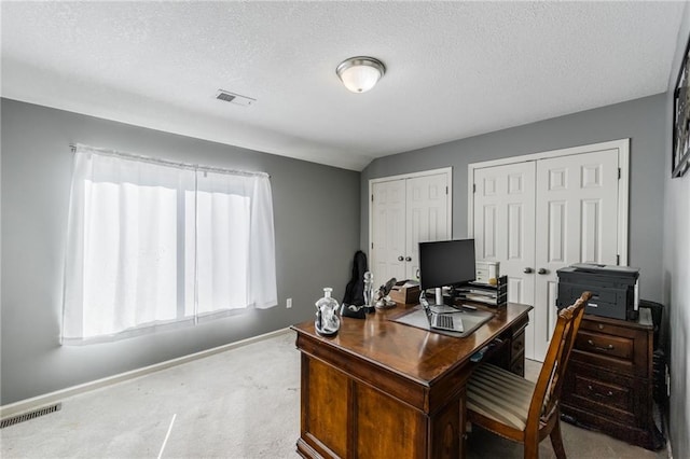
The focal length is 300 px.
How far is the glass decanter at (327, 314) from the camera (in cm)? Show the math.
Edges: (327, 287), (327, 336)
True span ≈ 26.8 cm
Apparent span = 336 - 287 = 49 px
Distance from the camera = focal length × true span / apparent span = 300 × 26.8 / 49 = 164.1 cm
